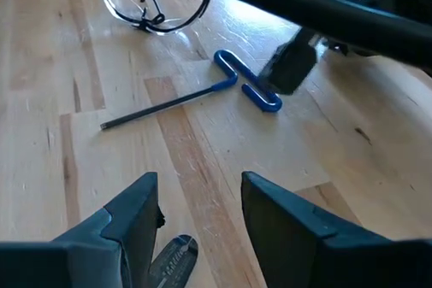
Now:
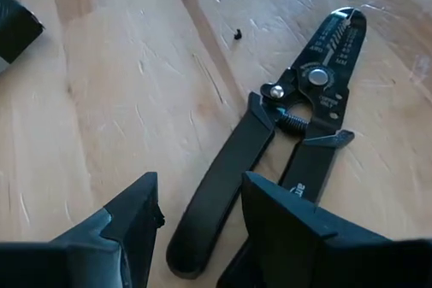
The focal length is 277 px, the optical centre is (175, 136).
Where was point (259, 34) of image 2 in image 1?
hidden
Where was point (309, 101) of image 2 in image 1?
out of view
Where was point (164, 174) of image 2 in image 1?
out of view
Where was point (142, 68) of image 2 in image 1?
hidden
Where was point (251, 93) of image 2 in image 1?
out of view
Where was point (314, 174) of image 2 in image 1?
out of view
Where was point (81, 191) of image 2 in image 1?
out of view
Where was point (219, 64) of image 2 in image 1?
hidden
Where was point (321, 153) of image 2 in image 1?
out of view
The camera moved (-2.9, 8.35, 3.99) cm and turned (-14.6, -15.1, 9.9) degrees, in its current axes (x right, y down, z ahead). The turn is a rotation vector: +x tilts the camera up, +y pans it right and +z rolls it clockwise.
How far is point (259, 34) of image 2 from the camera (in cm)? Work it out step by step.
Same point in image 1: hidden, so can't triangulate
Depth by eye ≈ 16.6 cm
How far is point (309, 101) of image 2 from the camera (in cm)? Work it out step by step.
Same point in image 1: out of view, so can't triangulate
Depth by eye ≈ 13.9 cm
